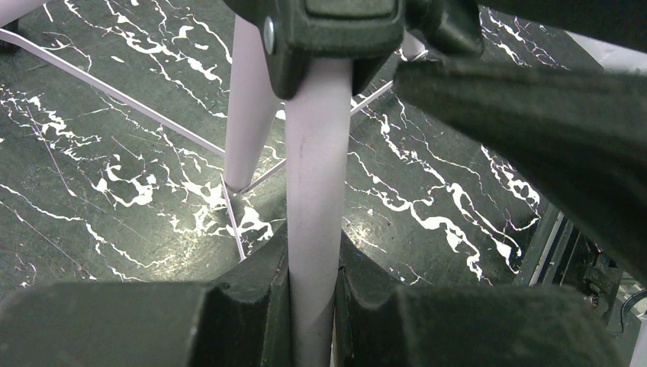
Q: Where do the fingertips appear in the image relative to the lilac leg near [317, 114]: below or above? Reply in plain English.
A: The fingertips appear below the lilac leg near [317, 114] in the image.
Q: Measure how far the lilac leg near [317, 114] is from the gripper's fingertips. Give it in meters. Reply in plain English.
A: Distance from the fingertips to the lilac leg near [317, 114]: 0.095 m.
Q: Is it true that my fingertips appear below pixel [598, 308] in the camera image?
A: No.
